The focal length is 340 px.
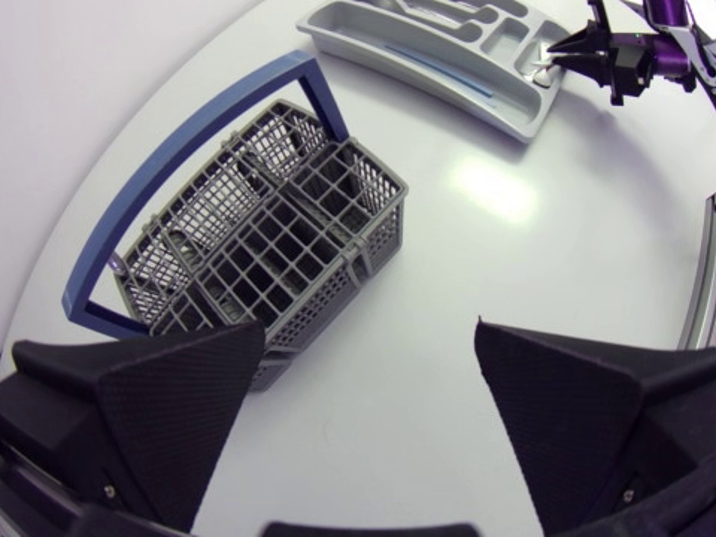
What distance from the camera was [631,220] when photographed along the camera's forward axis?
31.5 cm

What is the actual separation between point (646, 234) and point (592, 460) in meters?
0.411

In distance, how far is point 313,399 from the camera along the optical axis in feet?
1.025

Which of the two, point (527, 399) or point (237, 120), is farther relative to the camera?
point (237, 120)

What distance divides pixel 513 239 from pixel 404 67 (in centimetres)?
23.5

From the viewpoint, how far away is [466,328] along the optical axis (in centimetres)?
31.3

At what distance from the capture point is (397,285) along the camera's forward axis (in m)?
0.332

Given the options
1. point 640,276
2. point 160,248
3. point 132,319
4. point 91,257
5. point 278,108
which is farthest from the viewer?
point 640,276

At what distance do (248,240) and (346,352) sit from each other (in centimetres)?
14.9

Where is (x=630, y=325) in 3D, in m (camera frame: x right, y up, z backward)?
(0.304, -0.072, -0.286)

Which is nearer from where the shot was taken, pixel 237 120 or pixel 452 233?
pixel 452 233

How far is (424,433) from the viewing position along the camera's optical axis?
292 millimetres

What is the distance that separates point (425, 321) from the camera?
32.0 cm

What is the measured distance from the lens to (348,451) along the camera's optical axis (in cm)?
29.6

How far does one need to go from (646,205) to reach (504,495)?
1.278 ft

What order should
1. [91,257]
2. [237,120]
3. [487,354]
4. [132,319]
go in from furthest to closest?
[237,120]
[132,319]
[91,257]
[487,354]

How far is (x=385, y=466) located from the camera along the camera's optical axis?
11.33 inches

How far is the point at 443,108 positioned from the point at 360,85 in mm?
117

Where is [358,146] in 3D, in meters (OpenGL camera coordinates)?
(0.000, 0.089, -0.236)

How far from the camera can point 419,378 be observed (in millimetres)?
307

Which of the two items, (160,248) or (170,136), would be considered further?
(160,248)

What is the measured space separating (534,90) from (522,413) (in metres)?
0.405

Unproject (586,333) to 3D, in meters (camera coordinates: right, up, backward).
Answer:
(0.239, -0.073, -0.293)
